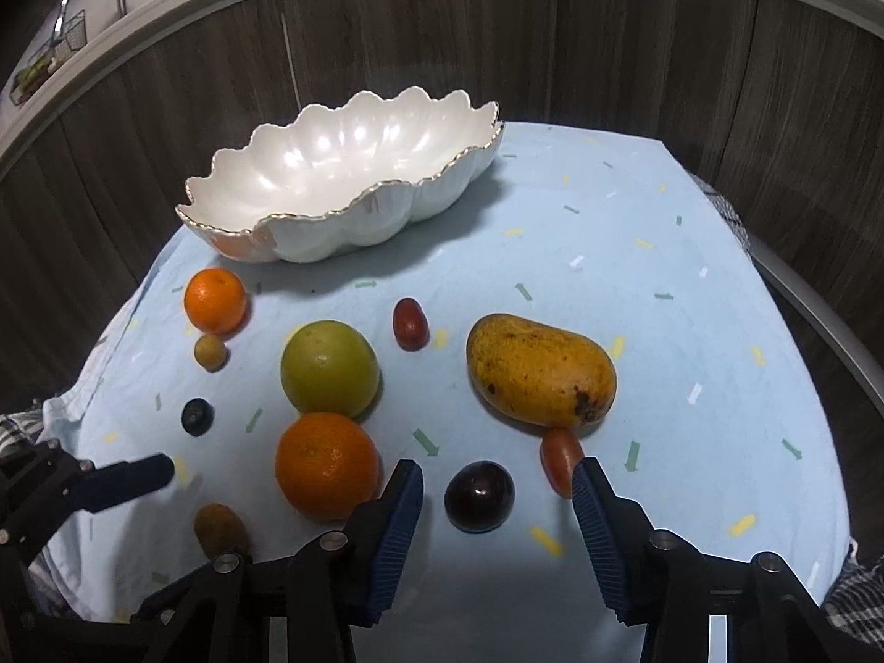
<question>From the image, estimate how long the mango at x=544, y=375 really is.
[A] 0.036 m [B] 0.068 m</question>
<answer>B</answer>
<question>Quick one: is the mango at x=544, y=375 under 0.03 m wide?
[A] Yes [B] No</question>
<answer>B</answer>
<question>I want to know how far the round green fruit at x=331, y=370 is from the brown fruit at x=410, y=323.
[A] 0.012 m [B] 0.058 m [C] 0.006 m [D] 0.027 m</question>
<answer>B</answer>
<question>need distance the white scalloped bowl at x=328, y=183 to the mango at x=544, y=375
[A] 0.309 m [B] 0.207 m</question>
<answer>A</answer>
